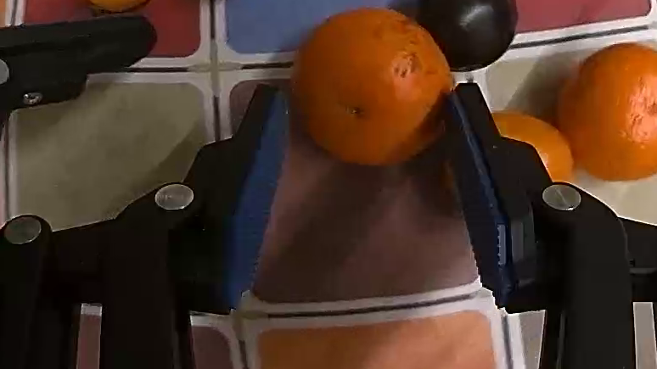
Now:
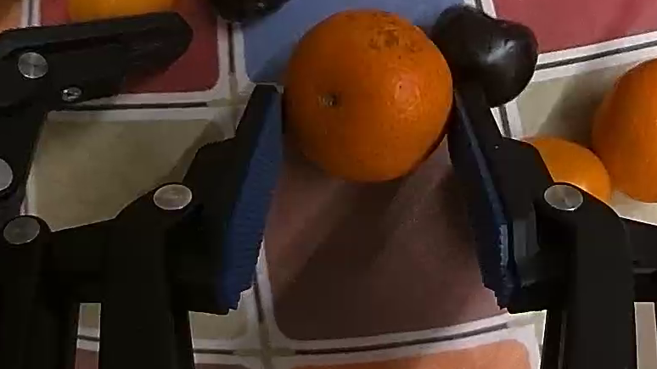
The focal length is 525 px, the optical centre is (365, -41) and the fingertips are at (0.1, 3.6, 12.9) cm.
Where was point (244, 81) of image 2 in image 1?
[226, 48]
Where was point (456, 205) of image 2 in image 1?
[436, 181]
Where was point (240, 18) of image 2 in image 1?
out of view
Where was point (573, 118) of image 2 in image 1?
[539, 95]
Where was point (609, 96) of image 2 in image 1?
[575, 76]
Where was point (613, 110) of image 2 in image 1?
[578, 90]
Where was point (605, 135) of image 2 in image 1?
[570, 113]
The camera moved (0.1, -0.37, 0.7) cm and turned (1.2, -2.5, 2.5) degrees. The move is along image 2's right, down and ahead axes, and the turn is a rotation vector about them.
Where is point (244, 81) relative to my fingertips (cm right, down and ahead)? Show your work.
Same point in image 1: (226, 48)
Lens distortion: small
With the camera's turn undone = (226, 48) rotated by (-1.2, 2.5, -2.5) degrees = (254, 64)
Shift in y = 64 − 81 = -17 px
Pixels from centre = 64 − (-41) = 105 px
Depth = (focal length × move down − pixels from centre × move ahead) ÷ shift = (525 × (-0.37) − 105 × 0.7) ÷ (-17) = (-194.25 − 73.5) ÷ (-17) = -267.75 ÷ (-17) = 15.8 cm
Right of the camera ≈ -3.8 cm
Down from the camera ≈ 3.8 cm
Offset = (right, down, depth) − fingertips = (-3.8, 3.8, 15.8) − (0.1, 3.6, 12.9) = (-3.9, 0.2, 2.9) cm
Between the fingers? no
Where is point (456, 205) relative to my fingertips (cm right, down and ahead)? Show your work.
Same point in image 1: (436, 181)
Lens distortion: too large to triangulate
Depth ≈ 13.3 cm
Right of the camera ≈ 2.5 cm
Down from the camera ≈ 6.9 cm
Offset = (right, down, depth) − fingertips = (2.5, 6.9, 13.3) − (0.1, 3.6, 12.9) = (2.4, 3.3, 0.4) cm
Between the fingers? no
